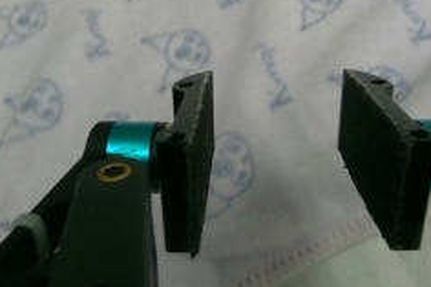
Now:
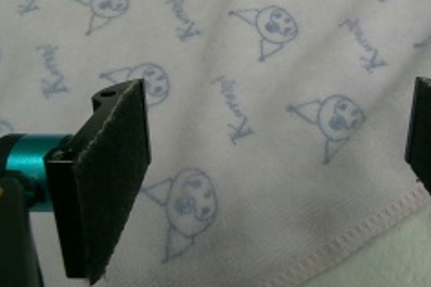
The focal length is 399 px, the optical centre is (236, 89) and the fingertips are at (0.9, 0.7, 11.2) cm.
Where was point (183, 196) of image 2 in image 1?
[221, 160]
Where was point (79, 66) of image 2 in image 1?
[121, 31]
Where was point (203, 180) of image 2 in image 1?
[241, 145]
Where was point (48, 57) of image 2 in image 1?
[92, 21]
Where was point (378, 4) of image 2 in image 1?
out of view
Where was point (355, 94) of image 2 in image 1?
[400, 65]
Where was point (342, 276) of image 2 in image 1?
[380, 246]
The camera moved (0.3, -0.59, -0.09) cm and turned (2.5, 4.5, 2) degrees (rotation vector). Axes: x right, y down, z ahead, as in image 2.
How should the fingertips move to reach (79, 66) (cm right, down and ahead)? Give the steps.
In image 1: (121, 31)
Lens distortion: small
Without the rotation = (121, 31) rotated by (-2.5, -4.5, -2) degrees = (85, 52)
Disparity in y = 52 - 66 = -14 px
Pixels from centre = 52 - 89 = -37 px
Depth = (focal length × move down - pixels from centre × move ahead) / disparity = (399 × (-0.59) - (-37) × (-0.09)) / (-14) = (-235.41 - 3.33) / (-14) = -238.74 / (-14) = 17.1 cm
Right of the camera = (x - centre x) × depth / focal length = (79 - 236) × 17.1 / 399 = -6.7 cm
Down from the camera = (y - centre y) × depth / focal length = (66 - 89) × 17.1 / 399 = -1.0 cm
Offset = (right, down, depth) - fingertips = (-6.7, -1.0, 17.1) - (0.9, 0.7, 11.2) = (-7.6, -1.7, 5.9) cm
Between the fingers? no
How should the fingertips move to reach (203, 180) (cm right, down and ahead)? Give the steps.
In image 1: (241, 145)
Lens distortion: small
Without the rotation = (241, 145) rotated by (-2.5, -4.5, -2) degrees = (212, 163)
Disparity in y = 163 - 180 = -17 px
Pixels from centre = 163 - 89 = 74 px
Depth = (focal length × move down - pixels from centre × move ahead) / disparity = (399 × (-0.59) - 74 × (-0.09)) / (-17) = (-235.41 - (-6.66)) / (-17) = -228.75 / (-17) = 13.5 cm
Right of the camera = (x - centre x) × depth / focal length = (203 - 236) × 13.5 / 399 = -1.1 cm
Down from the camera = (y - centre y) × depth / focal length = (180 - 89) × 13.5 / 399 = 3.1 cm
Offset = (right, down, depth) - fingertips = (-1.1, 3.1, 13.5) - (0.9, 0.7, 11.2) = (-2.0, 2.4, 2.3) cm
Between the fingers? no
